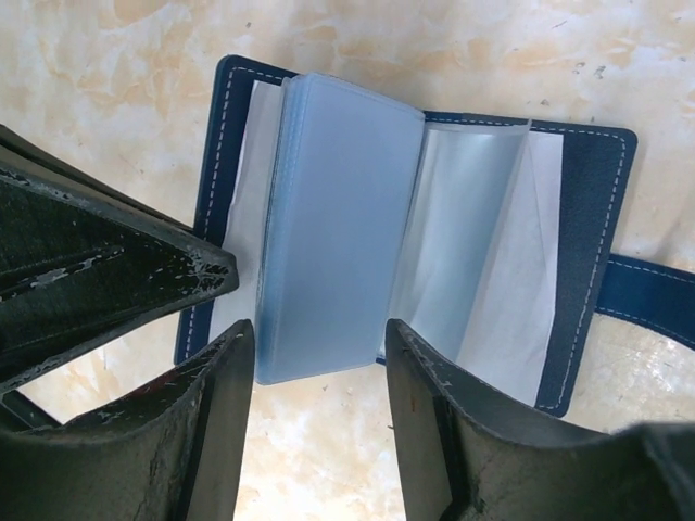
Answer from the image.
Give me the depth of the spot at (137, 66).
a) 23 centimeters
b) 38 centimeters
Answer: a)
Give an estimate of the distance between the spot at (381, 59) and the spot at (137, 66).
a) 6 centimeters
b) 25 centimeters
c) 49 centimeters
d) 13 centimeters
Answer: d)
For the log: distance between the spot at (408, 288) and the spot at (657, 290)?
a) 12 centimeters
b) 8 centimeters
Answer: b)
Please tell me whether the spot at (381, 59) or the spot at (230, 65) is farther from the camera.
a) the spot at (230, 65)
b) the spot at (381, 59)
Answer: b)
